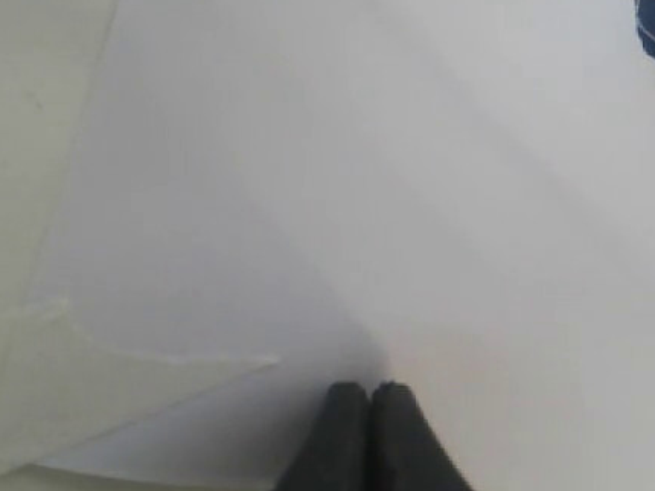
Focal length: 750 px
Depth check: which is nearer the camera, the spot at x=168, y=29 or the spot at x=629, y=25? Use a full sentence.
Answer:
Of the spot at x=629, y=25 and the spot at x=168, y=29, the one nearer the lens is the spot at x=168, y=29.
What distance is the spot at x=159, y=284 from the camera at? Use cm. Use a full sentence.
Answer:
The spot at x=159, y=284 is at a depth of 12.2 cm.
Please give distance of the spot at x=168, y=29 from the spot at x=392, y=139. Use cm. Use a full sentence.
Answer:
The Euclidean distance from the spot at x=168, y=29 to the spot at x=392, y=139 measures 4.3 cm.
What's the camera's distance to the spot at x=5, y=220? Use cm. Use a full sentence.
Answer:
The camera is separated from the spot at x=5, y=220 by 11.3 cm.
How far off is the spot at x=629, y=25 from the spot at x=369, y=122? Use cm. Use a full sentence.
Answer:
As the crow flies, the spot at x=369, y=122 to the spot at x=629, y=25 is 6.8 cm.
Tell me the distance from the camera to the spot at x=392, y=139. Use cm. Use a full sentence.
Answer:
From the lens, the spot at x=392, y=139 is about 13.8 cm away.
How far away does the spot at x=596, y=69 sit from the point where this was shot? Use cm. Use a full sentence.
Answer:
The camera is separated from the spot at x=596, y=69 by 15.7 cm.
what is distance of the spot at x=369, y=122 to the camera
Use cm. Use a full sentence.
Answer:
In this image, the depth of the spot at x=369, y=122 is roughly 13.6 cm.
